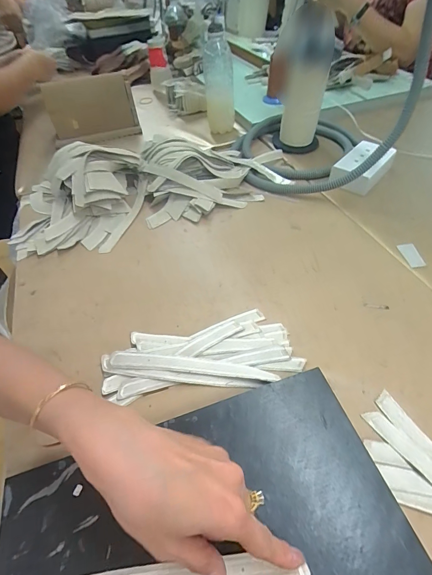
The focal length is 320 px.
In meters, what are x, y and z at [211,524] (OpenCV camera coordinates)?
(-0.003, 0.144, 0.191)

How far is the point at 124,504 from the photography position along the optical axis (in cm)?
18.7

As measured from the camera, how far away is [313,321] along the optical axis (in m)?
0.391

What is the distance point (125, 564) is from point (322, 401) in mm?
207

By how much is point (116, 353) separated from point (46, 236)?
0.268m

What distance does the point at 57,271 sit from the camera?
1.568 ft

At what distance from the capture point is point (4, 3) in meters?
1.109

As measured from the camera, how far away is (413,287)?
41.1 cm

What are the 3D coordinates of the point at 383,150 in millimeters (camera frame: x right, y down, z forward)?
(247, -203, 466)

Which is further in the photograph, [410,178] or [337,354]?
[410,178]

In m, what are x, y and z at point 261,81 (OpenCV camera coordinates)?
(0.119, -0.545, 0.836)

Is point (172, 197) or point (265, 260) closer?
point (265, 260)

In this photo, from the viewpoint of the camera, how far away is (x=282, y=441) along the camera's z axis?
0.932ft

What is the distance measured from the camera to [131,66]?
2.976 ft

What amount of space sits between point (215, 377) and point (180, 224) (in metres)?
0.283

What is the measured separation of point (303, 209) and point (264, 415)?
35.1cm

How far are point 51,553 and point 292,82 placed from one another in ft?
2.486

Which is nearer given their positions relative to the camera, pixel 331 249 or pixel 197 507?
pixel 197 507

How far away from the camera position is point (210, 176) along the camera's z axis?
1.904ft

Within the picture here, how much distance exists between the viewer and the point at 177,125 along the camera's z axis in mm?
750

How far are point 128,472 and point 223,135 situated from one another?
708 mm

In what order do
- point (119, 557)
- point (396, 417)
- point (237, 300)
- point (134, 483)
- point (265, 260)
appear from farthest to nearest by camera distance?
1. point (265, 260)
2. point (237, 300)
3. point (396, 417)
4. point (119, 557)
5. point (134, 483)

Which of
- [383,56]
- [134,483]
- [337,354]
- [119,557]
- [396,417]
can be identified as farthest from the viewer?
[383,56]
